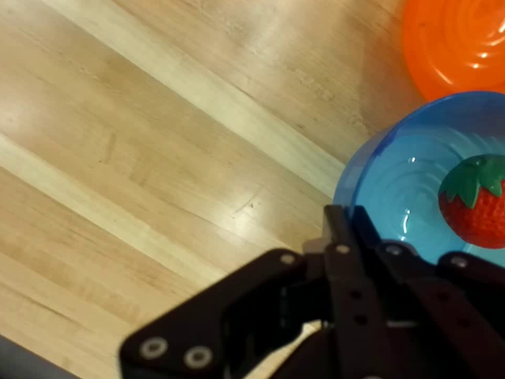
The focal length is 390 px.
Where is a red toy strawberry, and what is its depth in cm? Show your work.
Position in the image: (494, 206)
Endpoints: (489, 154), (489, 247)
Apparent size = 247 - 154 = 93 px
Physical size: about 4.5 cm
Depth = focal length * physical size / apparent size = 390 * 4.5 / 93 = 18.9 cm
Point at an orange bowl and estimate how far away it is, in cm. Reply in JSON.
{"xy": [488, 69], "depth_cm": 24.1}
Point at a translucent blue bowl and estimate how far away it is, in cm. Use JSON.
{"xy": [409, 159], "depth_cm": 20.4}
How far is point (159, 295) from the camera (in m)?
0.35
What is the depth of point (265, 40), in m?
0.25
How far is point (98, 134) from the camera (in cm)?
29.1
